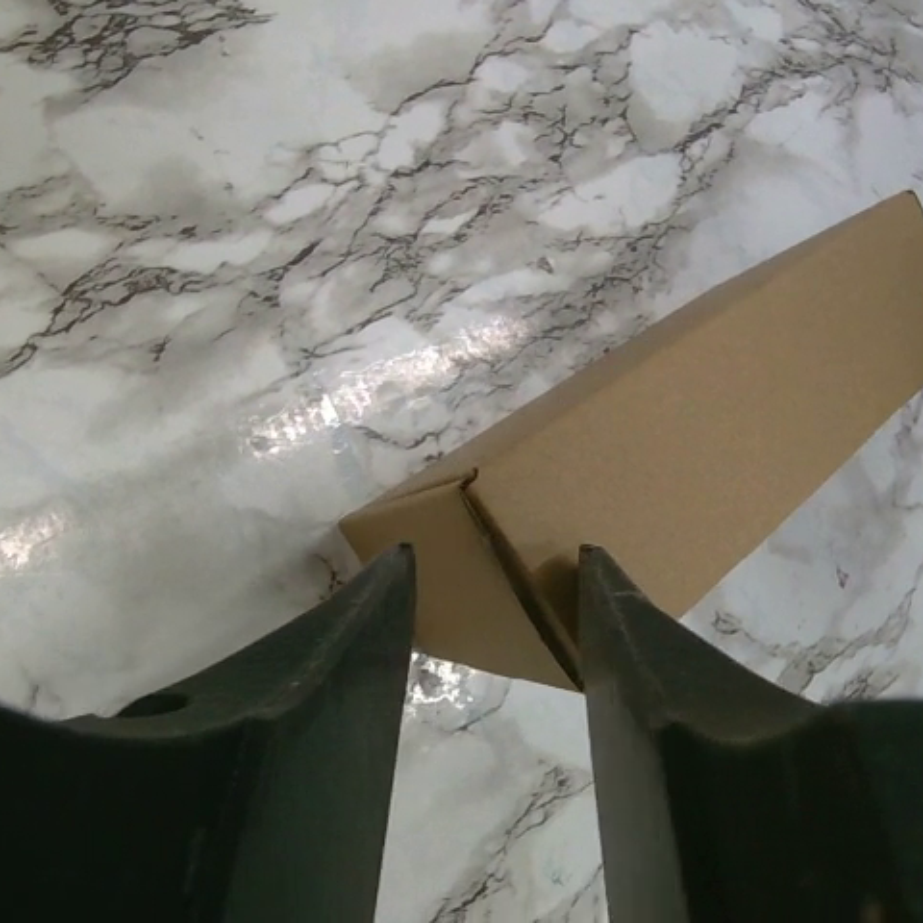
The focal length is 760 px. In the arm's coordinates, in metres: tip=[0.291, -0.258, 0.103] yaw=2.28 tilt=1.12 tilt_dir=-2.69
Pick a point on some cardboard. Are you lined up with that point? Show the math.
Cardboard: pixel (677, 450)
Spot straight below the gripper: (494, 565)
Offset right in the picture ≈ 0.042 m
Offset up in the picture ≈ 0.026 m
Picture right, in the arm's axes = (cos(yaw), sin(yaw)) = (cos(2.28), sin(2.28)) = (-0.651, 0.759)
Picture up, in the arm's axes = (-sin(yaw), cos(yaw)) = (-0.759, -0.651)
Move = offset right · picture right + offset up · picture up = 0.042 · (-0.651, 0.759) + 0.026 · (-0.759, -0.651) = (-0.047, 0.015) m
Target = tip + move = (0.291, -0.258) + (-0.047, 0.015) = (0.244, -0.243) m
Distance to move = √((-0.047)² + 0.015²) = 0.049 m
Lined up (within 0.02 m)? 0.049 ≥ 0.02, so no
